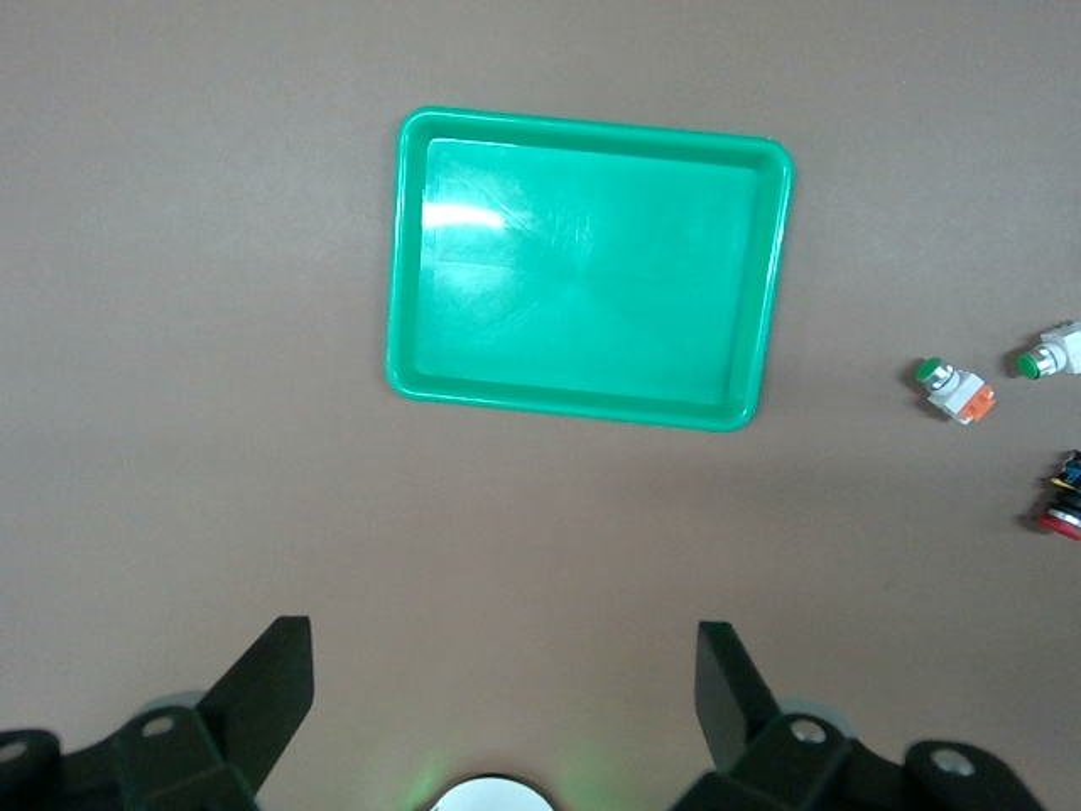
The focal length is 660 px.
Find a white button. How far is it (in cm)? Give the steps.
Pixel: (953, 391)
Edge pixels: (917, 367), (987, 411)
Size in the image = sqrt((987 - 917)^2 + (411 - 367)^2) = 83 px
Actual size ≈ 7.1 cm
Depth = focal length * actual size / size in the image = 660 * 7.1 / 83 = 56.5 cm
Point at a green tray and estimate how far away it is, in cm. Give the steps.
Pixel: (583, 125)
Edge pixels: (393, 250), (774, 288)
Size in the image = sqrt((774 - 393)^2 + (288 - 250)^2) = 383 px
Actual size ≈ 33.7 cm
Depth = focal length * actual size / size in the image = 660 * 33.7 / 383 = 58.1 cm
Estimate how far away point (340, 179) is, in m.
0.58
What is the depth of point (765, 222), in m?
0.57
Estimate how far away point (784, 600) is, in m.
0.65
